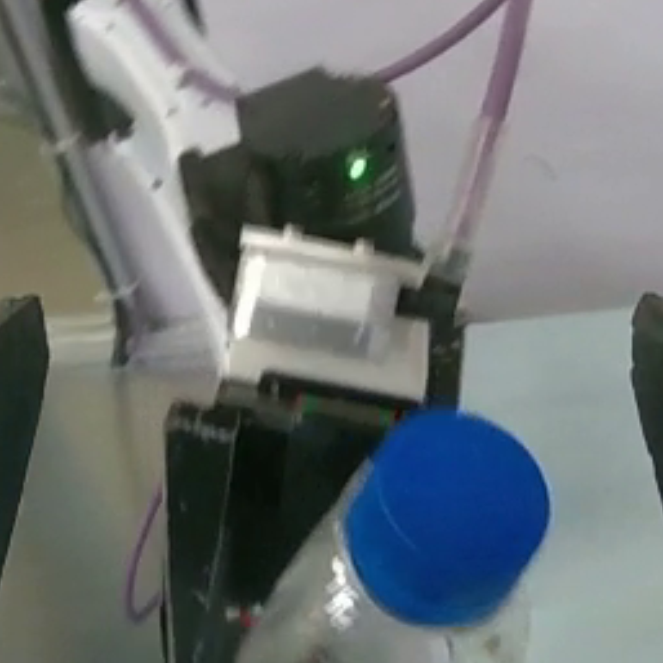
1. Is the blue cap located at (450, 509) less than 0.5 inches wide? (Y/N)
N
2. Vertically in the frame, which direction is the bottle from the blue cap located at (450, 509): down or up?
Down
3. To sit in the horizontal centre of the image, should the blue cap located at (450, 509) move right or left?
Left
